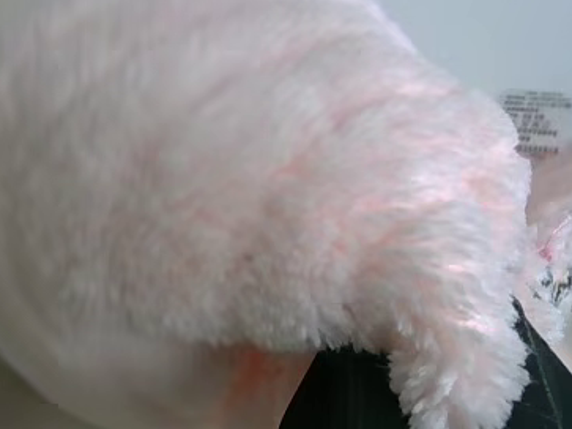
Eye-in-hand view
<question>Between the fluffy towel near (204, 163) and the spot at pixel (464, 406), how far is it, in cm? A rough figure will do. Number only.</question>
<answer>4</answer>
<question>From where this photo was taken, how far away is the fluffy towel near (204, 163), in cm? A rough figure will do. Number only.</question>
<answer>7</answer>
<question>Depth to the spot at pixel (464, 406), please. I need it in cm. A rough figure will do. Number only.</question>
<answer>6</answer>
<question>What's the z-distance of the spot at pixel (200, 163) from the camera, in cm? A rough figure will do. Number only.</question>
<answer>7</answer>
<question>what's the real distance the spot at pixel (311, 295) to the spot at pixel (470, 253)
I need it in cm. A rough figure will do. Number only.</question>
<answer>2</answer>
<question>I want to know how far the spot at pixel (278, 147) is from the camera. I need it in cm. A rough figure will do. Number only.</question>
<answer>7</answer>
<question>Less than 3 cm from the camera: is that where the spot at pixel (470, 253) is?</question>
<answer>no</answer>
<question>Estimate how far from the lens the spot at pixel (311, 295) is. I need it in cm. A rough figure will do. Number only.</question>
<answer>7</answer>
